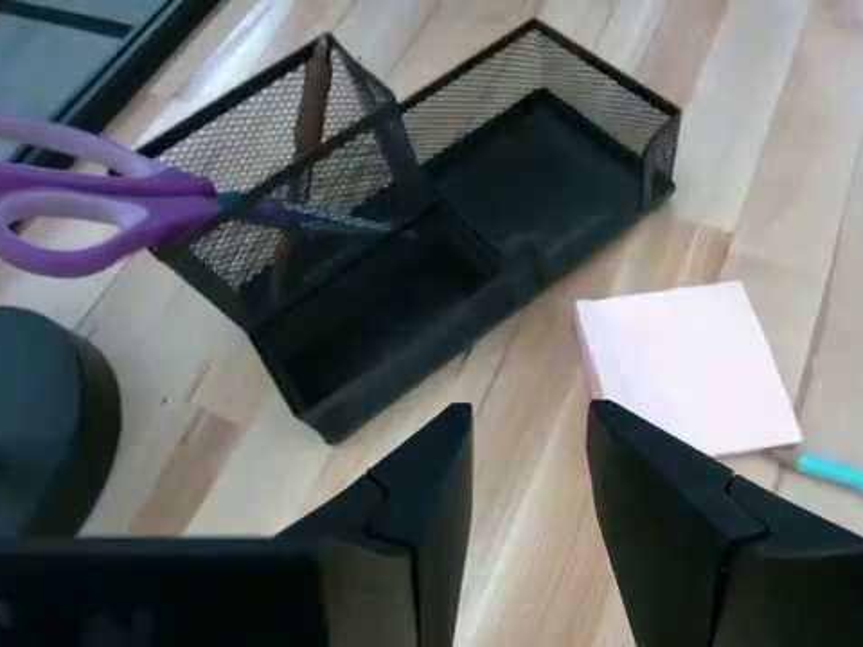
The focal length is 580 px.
Operator: When the gripper slides sideways to push the scissors located at (63, 198), which side of the gripper trails, right or left, from the camera's view?
Robot: right
Operator: Which way should the scissors located at (63, 198) be pushed to move it toward the middle of the photo, right or left?
Robot: right
